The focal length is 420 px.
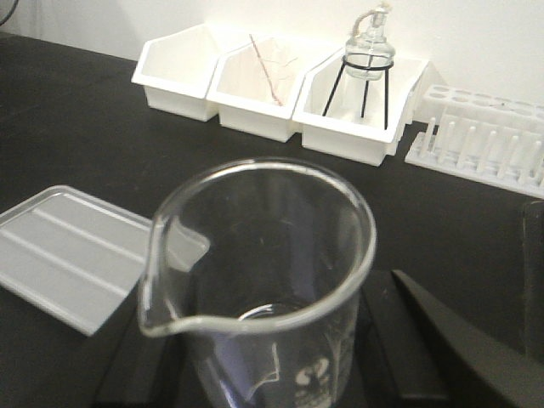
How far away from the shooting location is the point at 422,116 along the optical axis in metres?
0.776

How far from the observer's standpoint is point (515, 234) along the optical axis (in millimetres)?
520

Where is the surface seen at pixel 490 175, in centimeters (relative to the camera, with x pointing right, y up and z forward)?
(31.8, 2.0, 61.9)

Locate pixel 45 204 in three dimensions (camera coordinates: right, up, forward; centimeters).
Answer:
(-28.5, -1.9, 53.0)

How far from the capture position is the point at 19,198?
544 millimetres

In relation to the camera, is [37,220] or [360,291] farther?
[37,220]

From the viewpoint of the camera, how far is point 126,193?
0.561 m

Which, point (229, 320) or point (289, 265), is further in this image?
point (289, 265)

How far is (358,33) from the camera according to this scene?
2.132 feet

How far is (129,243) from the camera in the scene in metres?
0.473

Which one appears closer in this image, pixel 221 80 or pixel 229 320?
pixel 229 320

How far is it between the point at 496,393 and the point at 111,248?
0.457 metres

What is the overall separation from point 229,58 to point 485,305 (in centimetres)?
52.7

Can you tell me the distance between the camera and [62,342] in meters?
0.371

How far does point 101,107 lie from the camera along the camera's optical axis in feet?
2.594

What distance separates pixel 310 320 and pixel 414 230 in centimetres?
46.9

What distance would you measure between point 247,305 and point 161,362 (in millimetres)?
59

